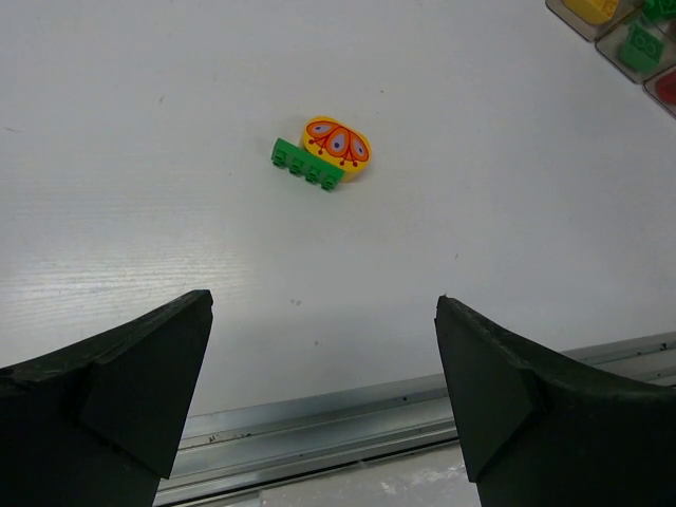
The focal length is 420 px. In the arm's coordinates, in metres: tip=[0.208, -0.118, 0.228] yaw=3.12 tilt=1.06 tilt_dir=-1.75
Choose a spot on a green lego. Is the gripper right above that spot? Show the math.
Green lego: pixel (301, 163)
Where the gripper would land: (265, 314)
Offset right in the picture ≈ 0.023 m
Offset up in the picture ≈ 0.129 m
Picture right, in the arm's axes = (cos(yaw), sin(yaw)) = (cos(3.12), sin(3.12)) = (-1.000, 0.022)
Picture up, in the arm's axes = (-sin(yaw), cos(yaw)) = (-0.022, -1.000)
Move = offset right × picture right + offset up × picture up = 0.023 × (-1.000, 0.022) + 0.129 × (-0.022, -1.000) = (-0.026, -0.128) m
New position = tip + move = (0.208, -0.118) + (-0.026, -0.128) = (0.182, -0.246) m
Distance to move = √((-0.026)² + (-0.128)²) = 0.131 m
Lined up (within 0.02 m)? 0.131 ≥ 0.02, so no
